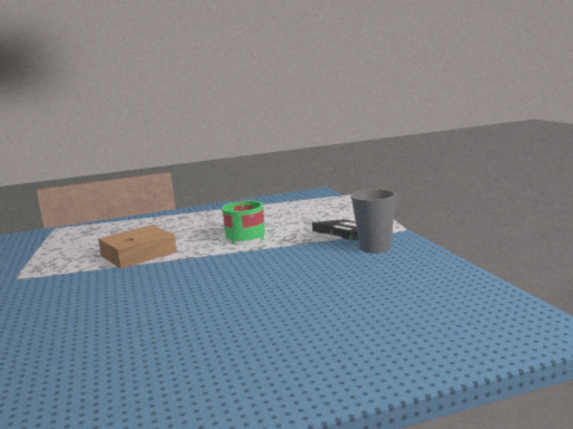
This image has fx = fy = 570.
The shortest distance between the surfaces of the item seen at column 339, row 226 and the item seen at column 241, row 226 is 8.8 centimeters.
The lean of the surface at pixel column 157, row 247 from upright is 0°.
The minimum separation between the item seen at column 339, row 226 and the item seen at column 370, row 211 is 2.3 centimeters.
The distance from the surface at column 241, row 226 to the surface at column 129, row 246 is 19.4 centimeters.
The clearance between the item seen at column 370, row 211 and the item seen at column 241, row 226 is 17.4 centimeters.
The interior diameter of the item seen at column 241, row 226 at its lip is 6.8 centimeters.
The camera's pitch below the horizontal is 16°.
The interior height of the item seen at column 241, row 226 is 5.5 centimeters.
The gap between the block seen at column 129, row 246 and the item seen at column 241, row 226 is 9.2 centimeters.
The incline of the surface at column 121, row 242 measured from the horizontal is 3°.
